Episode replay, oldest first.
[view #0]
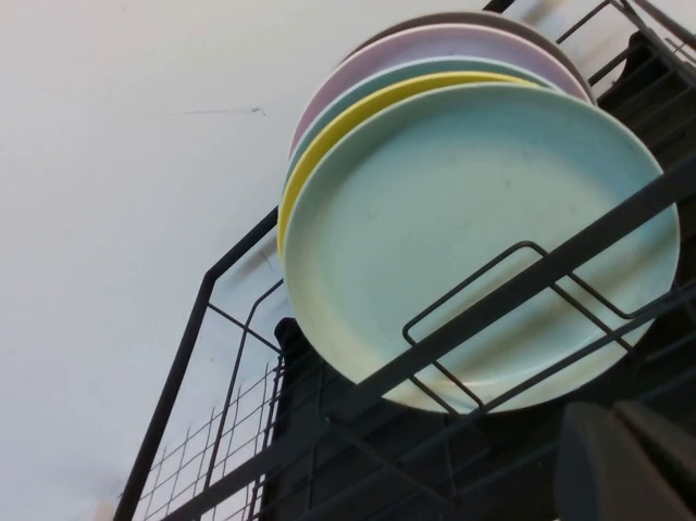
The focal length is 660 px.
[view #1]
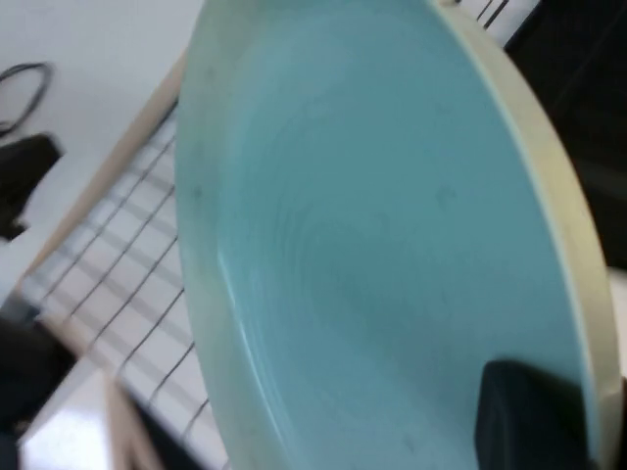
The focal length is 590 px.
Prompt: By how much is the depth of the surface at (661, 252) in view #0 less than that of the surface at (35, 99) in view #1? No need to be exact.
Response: 39 cm.

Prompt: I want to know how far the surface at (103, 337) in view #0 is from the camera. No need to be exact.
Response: 68 cm.

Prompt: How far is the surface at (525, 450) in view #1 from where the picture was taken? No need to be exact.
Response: 8 cm.

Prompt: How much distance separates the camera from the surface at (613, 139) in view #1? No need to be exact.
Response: 45 cm.

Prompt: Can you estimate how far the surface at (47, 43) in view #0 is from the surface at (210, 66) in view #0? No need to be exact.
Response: 12 cm.

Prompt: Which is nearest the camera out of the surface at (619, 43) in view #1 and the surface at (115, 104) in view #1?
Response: The surface at (619, 43) in view #1.

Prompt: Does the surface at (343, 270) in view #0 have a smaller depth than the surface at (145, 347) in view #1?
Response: Yes.

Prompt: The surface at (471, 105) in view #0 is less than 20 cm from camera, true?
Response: No.

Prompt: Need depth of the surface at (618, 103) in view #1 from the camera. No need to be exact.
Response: 46 cm.

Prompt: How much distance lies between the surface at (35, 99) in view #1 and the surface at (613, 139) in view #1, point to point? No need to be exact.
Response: 60 cm.

